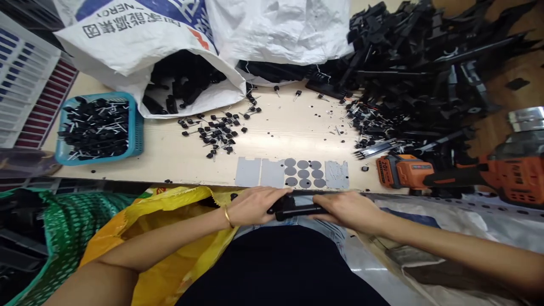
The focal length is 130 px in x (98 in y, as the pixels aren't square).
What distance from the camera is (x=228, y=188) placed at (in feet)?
1.44

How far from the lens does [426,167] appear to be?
0.31 m

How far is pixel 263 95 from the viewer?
16.76 inches

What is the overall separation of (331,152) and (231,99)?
1.184 ft

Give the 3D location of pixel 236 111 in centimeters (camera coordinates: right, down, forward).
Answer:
(-10.7, -17.7, 41.1)

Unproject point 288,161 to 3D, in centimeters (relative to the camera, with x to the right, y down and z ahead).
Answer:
(5.1, 2.5, 38.4)

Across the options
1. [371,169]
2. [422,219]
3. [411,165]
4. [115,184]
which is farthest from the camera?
[115,184]

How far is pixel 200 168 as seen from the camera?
38.2cm

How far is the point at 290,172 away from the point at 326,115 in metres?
0.26

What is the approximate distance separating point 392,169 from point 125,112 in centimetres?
72.6

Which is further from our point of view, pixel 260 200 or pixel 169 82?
pixel 169 82

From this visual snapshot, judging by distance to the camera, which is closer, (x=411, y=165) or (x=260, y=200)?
(x=260, y=200)

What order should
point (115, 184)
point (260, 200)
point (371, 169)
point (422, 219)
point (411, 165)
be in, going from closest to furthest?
point (260, 200)
point (411, 165)
point (371, 169)
point (422, 219)
point (115, 184)

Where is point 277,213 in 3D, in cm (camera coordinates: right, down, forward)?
(1.3, 13.4, 23.4)

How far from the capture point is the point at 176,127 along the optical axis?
39.9 centimetres

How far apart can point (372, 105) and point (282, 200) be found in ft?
1.43

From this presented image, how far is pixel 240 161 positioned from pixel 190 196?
0.622 ft

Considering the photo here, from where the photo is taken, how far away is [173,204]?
0.35 meters

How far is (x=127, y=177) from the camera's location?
0.39 meters

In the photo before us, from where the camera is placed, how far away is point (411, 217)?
1.815 ft

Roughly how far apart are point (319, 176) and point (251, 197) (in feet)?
0.73

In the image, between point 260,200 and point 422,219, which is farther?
point 422,219

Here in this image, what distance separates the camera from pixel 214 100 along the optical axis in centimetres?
38.8
